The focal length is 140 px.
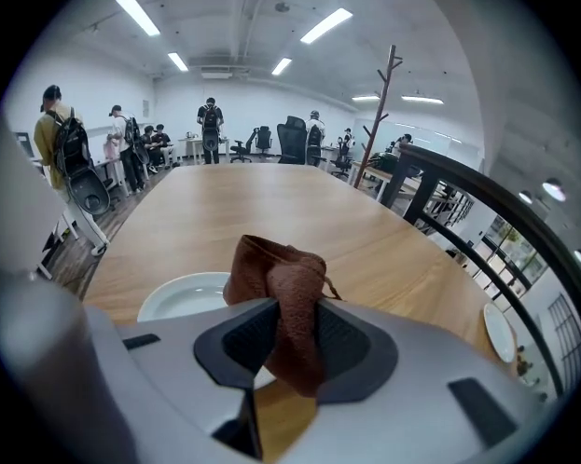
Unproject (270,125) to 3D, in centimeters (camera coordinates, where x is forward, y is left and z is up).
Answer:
(399.2, 67.2, 350.8)

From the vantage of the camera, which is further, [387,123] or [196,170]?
[387,123]

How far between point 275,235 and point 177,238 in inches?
7.22

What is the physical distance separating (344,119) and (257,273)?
21.926ft

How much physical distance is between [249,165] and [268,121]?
4618 millimetres

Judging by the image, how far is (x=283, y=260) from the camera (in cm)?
11.7

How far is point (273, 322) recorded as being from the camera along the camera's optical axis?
9.0 centimetres

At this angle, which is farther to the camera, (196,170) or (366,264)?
(196,170)

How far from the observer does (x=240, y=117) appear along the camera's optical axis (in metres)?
3.60

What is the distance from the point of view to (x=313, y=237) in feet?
0.89

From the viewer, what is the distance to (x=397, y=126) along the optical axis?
3.27m

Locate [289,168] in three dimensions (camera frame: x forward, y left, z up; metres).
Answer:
(0.729, 0.007, 0.347)

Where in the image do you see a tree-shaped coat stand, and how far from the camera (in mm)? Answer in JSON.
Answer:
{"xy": [380, 118], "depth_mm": 642}

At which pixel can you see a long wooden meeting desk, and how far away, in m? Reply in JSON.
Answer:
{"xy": [272, 211], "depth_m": 0.329}

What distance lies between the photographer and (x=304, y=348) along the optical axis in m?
0.08

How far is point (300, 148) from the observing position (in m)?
1.89

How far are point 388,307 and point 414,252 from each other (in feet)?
0.66

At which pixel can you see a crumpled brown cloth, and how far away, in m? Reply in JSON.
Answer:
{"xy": [279, 275], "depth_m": 0.107}

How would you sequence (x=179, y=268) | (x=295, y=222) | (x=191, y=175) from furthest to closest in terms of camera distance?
(x=191, y=175), (x=295, y=222), (x=179, y=268)

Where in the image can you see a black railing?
(514, 211)

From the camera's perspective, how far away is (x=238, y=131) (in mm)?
3810

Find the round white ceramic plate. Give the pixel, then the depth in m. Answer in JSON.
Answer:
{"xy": [179, 297], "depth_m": 0.134}
